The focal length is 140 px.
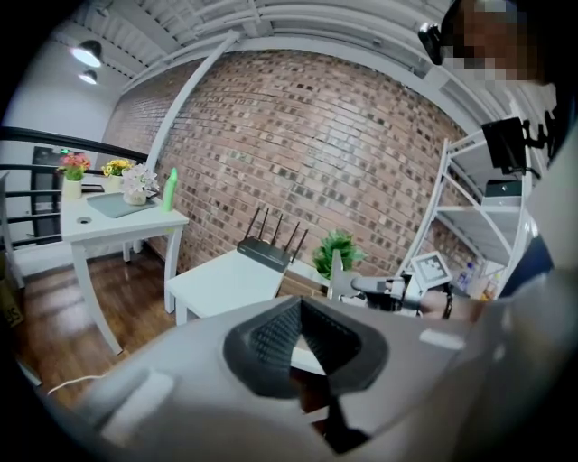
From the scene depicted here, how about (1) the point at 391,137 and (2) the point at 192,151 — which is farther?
(2) the point at 192,151

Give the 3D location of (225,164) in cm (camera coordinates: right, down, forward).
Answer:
(-46.0, -45.2, 82.6)

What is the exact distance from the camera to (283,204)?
802 millimetres

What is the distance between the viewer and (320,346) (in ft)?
0.274

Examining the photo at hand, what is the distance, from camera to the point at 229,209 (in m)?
0.857

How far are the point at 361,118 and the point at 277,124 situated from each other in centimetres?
53.8

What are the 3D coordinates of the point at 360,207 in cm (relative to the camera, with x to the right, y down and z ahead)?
(39.5, -13.6, 73.6)

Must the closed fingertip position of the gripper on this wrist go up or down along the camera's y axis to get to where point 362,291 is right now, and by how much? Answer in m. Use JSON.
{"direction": "down", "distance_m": 0.076}

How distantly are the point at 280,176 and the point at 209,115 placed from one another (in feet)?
2.796

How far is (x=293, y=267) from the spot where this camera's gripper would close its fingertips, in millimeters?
613

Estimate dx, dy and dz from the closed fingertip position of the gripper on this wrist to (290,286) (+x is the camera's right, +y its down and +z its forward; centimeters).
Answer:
(-1.4, 10.4, 25.6)

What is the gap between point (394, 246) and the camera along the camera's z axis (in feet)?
2.388

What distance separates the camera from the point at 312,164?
2.456 ft

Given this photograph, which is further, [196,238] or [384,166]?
[196,238]

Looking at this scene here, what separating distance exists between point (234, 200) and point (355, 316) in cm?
91.5

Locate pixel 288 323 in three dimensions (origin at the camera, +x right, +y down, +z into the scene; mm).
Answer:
(-3, 68, 88)

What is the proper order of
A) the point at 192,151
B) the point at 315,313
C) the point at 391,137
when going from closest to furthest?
the point at 315,313 → the point at 391,137 → the point at 192,151

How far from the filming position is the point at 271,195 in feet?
2.643

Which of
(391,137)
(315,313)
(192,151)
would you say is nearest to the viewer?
(315,313)

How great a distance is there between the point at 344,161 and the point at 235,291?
2.737 ft

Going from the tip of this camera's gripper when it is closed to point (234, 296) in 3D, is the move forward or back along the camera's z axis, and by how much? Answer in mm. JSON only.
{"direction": "forward", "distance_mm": 243}

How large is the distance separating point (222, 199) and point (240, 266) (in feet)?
1.865

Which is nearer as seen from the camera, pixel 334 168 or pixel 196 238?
pixel 334 168

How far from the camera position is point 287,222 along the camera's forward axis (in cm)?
81.1

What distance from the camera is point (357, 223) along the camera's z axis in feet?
2.462

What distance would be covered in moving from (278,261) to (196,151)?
1.057m

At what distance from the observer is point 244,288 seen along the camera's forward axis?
40.5 centimetres
